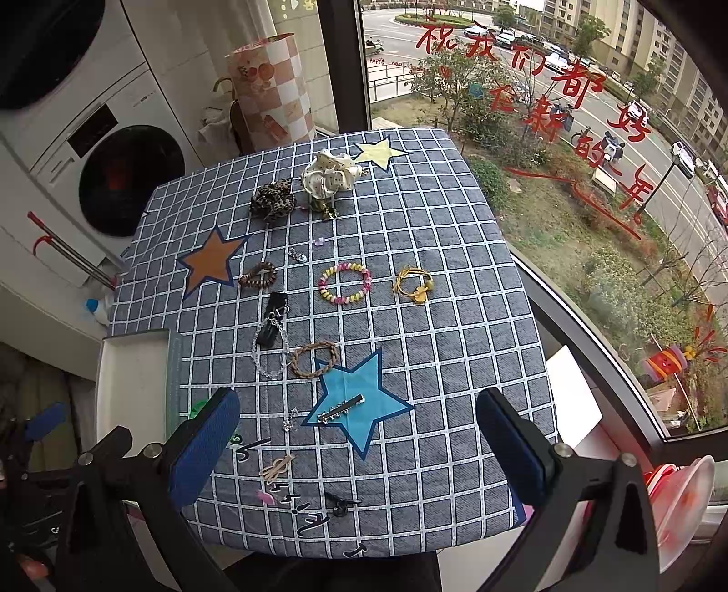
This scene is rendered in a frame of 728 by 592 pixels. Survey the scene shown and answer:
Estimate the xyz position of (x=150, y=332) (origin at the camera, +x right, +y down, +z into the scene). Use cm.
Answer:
(-33.9, 3.5, 36.9)

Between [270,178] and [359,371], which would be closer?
[359,371]

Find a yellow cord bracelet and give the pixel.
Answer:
[414,282]

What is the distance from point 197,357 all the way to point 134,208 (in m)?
0.991

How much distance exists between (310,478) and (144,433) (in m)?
0.295

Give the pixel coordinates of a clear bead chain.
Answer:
(271, 352)

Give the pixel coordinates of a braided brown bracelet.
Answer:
(313, 359)

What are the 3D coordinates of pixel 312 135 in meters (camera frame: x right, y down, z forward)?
(-0.141, -0.566, 0.771)

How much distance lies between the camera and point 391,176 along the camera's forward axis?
486mm

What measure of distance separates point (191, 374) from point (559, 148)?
0.844 meters

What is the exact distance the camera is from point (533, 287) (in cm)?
76.2

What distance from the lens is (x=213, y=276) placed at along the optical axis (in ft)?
1.419

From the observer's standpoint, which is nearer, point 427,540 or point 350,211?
point 427,540

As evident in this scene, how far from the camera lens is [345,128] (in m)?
0.880

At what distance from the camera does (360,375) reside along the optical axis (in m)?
0.349

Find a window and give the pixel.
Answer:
[592,182]

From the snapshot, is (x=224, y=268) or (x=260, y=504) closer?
(x=260, y=504)

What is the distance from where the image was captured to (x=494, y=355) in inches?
13.36

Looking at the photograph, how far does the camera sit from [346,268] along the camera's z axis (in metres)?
0.408

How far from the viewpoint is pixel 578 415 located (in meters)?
0.588

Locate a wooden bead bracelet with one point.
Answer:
(258, 274)

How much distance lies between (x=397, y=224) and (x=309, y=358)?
25.0 centimetres

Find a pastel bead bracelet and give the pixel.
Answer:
[344,282]
